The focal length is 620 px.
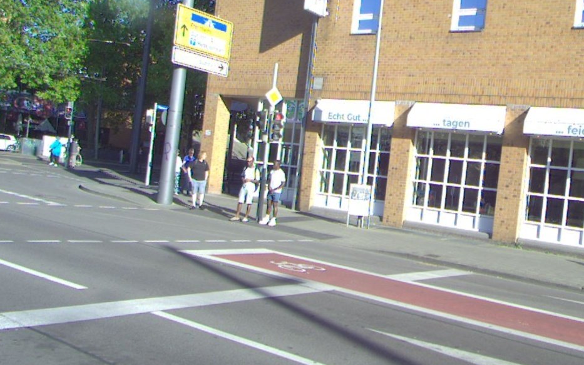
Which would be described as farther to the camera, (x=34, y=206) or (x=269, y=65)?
(x=269, y=65)

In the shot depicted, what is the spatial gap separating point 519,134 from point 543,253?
3.33 meters

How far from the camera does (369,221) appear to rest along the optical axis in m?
18.2

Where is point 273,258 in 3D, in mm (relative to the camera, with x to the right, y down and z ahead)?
(-287, 1326, 11441)

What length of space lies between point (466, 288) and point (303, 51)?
14.3 metres

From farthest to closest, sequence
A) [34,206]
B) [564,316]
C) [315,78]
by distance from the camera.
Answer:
[315,78] > [34,206] > [564,316]

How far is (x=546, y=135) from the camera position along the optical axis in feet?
52.7

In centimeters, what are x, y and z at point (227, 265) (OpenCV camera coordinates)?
(-96, 124, 994)

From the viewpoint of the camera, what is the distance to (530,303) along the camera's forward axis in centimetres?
943

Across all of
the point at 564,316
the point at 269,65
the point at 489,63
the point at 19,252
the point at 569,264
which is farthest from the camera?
the point at 269,65

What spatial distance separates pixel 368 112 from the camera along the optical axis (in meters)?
20.1

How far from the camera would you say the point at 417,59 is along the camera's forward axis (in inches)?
762

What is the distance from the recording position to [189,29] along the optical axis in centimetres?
2054

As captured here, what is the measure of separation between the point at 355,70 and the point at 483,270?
10.2 m

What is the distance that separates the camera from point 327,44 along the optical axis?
2188cm

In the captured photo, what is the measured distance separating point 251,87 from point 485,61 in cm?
980

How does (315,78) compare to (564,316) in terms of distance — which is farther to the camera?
(315,78)

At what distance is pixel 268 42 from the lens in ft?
78.5

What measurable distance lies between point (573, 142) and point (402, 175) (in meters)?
5.49

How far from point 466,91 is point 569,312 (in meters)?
10.4

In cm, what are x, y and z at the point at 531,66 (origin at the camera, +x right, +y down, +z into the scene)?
(683, -323, 1682)

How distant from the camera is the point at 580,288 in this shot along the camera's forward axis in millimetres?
11209

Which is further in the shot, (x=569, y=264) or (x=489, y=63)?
(x=489, y=63)
